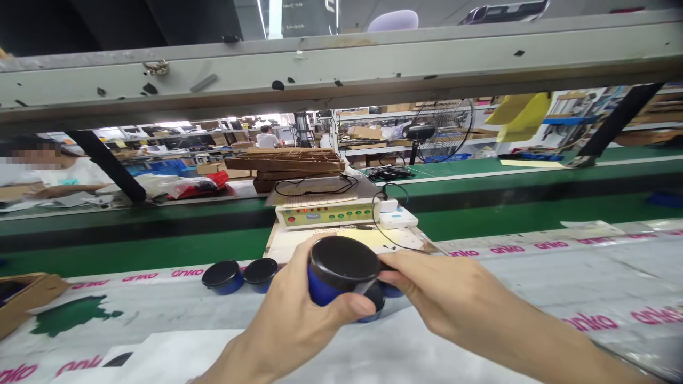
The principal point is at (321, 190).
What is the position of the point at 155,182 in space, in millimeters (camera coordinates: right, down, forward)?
(-864, -58, 864)

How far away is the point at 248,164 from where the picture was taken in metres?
0.669

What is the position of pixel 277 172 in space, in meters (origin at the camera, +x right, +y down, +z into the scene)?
(-0.191, -0.110, 0.736)

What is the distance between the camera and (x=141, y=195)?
757mm

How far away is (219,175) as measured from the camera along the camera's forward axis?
0.951 metres

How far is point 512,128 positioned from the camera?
674mm

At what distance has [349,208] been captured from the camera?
0.419 m

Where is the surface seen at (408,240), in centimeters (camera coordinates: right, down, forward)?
(19.6, 14.7, 37.5)

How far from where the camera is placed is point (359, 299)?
104 mm

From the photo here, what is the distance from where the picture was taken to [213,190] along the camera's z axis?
82.4cm

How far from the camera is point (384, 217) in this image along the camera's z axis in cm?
43.6

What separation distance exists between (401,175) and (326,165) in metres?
0.413

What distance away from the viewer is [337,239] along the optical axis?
15.6cm
